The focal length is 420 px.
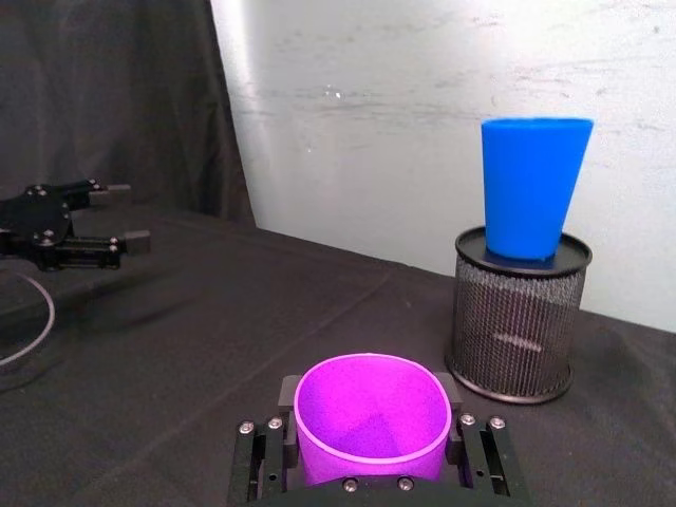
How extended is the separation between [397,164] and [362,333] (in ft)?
1.648

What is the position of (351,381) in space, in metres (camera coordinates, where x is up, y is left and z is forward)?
(-0.050, -0.005, 0.162)

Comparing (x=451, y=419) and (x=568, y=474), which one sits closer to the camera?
(x=451, y=419)

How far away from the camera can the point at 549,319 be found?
0.251 m

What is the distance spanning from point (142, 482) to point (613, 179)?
66.3 cm

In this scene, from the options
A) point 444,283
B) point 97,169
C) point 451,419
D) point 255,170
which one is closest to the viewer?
point 451,419

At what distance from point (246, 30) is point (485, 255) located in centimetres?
86.2

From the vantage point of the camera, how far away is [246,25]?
909 mm

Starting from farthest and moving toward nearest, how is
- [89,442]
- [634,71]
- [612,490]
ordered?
[634,71], [89,442], [612,490]

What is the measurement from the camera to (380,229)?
0.874 meters

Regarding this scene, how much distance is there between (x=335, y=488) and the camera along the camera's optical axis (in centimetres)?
10.2

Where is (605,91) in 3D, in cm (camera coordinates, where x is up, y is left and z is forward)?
(22.2, -36.6, 56.2)

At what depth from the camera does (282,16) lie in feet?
2.770

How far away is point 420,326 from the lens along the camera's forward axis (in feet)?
1.215

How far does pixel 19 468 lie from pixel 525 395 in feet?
1.037

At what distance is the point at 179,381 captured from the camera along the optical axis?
31.1 centimetres

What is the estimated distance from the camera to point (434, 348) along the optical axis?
341 millimetres

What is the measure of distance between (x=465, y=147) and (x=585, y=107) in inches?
7.23

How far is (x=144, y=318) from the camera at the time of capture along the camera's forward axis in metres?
0.401

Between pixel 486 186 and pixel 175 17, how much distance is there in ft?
2.478

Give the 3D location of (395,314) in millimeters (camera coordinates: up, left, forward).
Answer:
(-57, -55, 391)

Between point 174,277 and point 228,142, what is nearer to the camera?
point 174,277

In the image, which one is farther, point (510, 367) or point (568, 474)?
point (510, 367)
